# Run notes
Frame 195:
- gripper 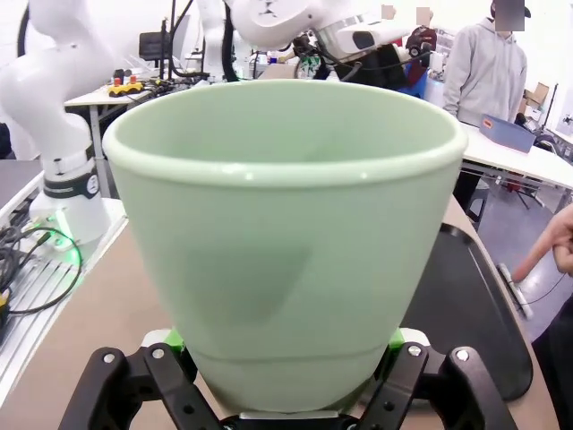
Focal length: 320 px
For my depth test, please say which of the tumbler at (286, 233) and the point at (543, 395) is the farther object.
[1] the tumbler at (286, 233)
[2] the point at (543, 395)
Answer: 2
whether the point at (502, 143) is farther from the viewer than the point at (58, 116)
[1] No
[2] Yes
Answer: 2
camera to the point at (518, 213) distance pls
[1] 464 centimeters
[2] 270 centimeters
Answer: 2
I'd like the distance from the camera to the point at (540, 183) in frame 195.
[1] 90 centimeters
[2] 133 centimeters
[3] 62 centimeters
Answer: 2
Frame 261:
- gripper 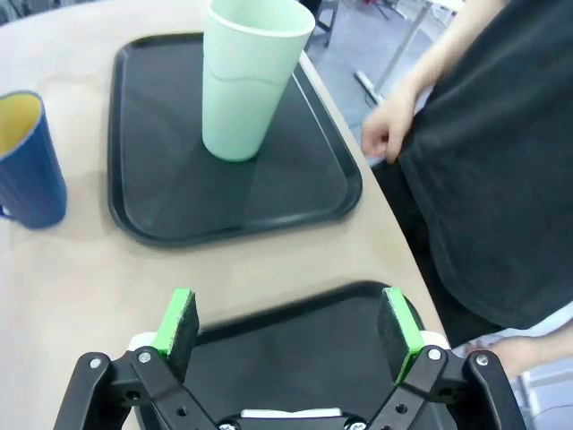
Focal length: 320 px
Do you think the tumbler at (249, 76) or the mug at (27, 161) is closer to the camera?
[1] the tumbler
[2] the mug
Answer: 2
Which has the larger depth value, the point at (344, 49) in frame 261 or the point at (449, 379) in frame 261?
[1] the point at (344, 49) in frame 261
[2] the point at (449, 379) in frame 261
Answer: 1
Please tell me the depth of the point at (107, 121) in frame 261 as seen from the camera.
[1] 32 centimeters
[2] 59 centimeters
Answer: 1
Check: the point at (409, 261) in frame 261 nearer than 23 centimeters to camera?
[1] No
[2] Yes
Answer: 1
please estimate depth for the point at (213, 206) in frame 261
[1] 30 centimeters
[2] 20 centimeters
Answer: 1
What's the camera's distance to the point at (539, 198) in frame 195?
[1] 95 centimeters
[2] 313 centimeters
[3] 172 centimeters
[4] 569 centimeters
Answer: 2
